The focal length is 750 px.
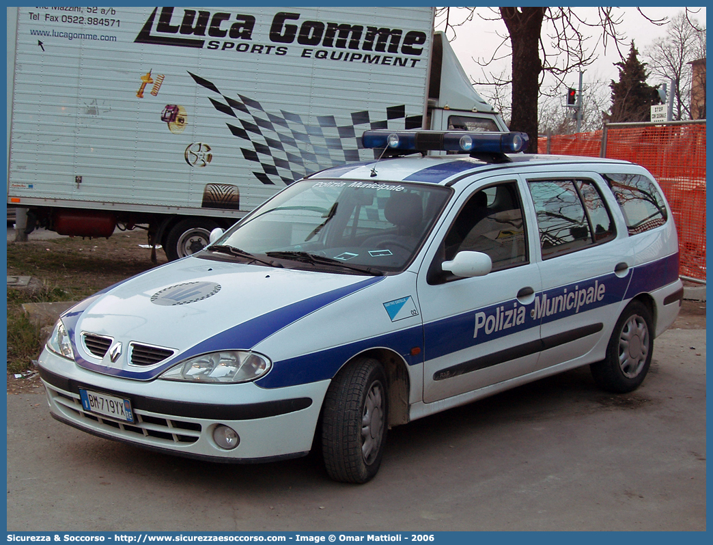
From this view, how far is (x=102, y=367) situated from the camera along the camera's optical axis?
12.3 feet

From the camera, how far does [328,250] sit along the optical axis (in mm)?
4574

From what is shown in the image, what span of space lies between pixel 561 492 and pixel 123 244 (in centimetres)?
1183

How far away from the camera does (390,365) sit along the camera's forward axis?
422 centimetres

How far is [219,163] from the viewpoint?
1072 cm

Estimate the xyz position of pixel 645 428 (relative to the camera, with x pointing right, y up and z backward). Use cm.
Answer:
(200, -108, -516)

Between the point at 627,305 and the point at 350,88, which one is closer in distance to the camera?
the point at 627,305

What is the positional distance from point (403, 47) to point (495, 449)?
24.6 feet

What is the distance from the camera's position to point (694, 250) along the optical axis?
10.6 m

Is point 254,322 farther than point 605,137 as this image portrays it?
No

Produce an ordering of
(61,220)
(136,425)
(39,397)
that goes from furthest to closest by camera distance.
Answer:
(61,220), (39,397), (136,425)

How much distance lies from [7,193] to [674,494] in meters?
9.24

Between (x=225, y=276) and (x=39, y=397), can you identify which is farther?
(x=39, y=397)

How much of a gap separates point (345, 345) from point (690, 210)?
8.30 m

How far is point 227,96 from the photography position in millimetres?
10641

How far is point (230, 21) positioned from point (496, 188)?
682 centimetres

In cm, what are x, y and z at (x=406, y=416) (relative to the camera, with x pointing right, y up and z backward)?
(29, -83, -429)

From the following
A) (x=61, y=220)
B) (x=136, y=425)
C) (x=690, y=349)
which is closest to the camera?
(x=136, y=425)

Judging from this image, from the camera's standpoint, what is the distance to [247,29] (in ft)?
34.5

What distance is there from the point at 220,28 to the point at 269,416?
8.19 metres

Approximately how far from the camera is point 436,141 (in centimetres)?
536

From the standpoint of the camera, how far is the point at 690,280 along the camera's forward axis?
1047cm

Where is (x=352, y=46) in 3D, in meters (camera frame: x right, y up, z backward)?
(-0.05, 3.24, -10.72)
